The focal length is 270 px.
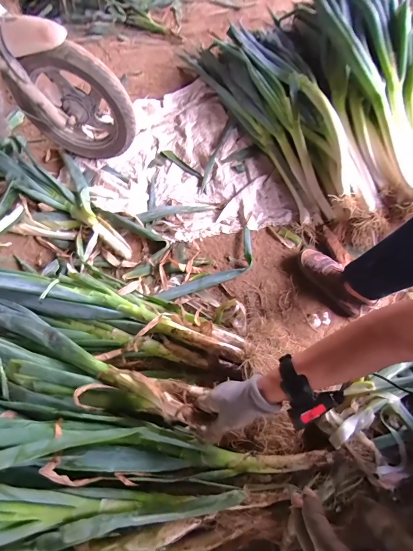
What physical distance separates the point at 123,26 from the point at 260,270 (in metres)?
1.478

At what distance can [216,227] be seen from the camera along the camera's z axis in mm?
863

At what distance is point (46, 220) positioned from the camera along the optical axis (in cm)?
94.0

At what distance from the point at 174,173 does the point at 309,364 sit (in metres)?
0.837

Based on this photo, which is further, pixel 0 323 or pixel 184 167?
pixel 184 167

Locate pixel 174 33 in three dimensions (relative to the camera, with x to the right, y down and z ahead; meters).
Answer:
(-0.144, -1.129, 1.358)

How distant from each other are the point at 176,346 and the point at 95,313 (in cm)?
21.9

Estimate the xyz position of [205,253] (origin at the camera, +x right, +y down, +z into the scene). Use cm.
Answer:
(0.1, -6.2, 82.7)

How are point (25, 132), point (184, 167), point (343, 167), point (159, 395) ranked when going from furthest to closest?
point (25, 132) → point (184, 167) → point (343, 167) → point (159, 395)

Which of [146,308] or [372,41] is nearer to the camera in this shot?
[146,308]

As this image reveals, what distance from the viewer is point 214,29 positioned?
129.5 centimetres

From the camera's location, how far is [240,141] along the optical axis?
101.1 centimetres

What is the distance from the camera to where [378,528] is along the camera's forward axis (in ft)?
0.618

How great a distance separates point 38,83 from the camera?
87.6 centimetres

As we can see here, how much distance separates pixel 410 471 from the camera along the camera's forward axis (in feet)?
1.717

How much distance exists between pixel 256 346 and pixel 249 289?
0.200m

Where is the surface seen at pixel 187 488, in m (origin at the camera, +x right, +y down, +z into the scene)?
(-0.032, 0.378, 0.460)

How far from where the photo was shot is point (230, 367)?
23.14 inches

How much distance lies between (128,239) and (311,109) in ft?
2.314

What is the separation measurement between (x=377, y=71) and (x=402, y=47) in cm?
11.8

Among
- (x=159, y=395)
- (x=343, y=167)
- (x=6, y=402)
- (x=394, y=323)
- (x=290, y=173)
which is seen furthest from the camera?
(x=290, y=173)

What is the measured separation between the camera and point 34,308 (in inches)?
27.41

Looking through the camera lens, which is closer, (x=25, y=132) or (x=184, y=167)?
(x=184, y=167)
